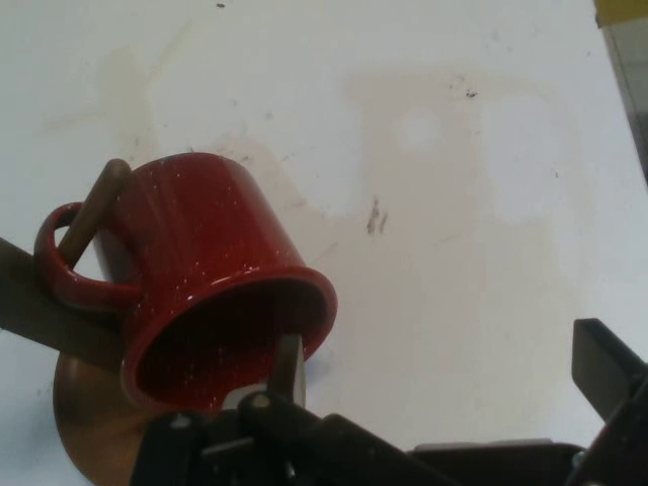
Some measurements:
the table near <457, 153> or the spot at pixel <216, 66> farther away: spot at pixel <216, 66>
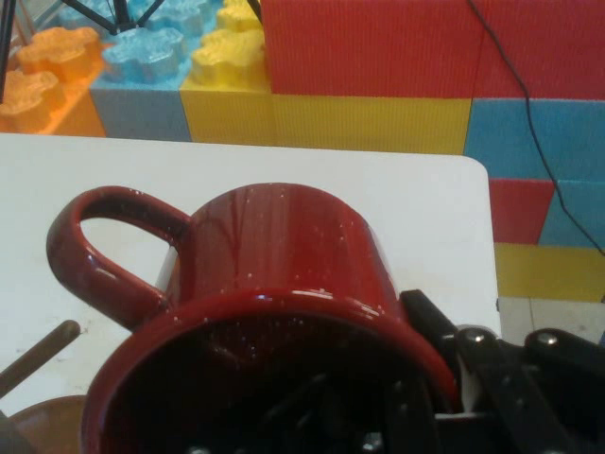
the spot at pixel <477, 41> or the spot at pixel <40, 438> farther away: spot at pixel <477, 41>
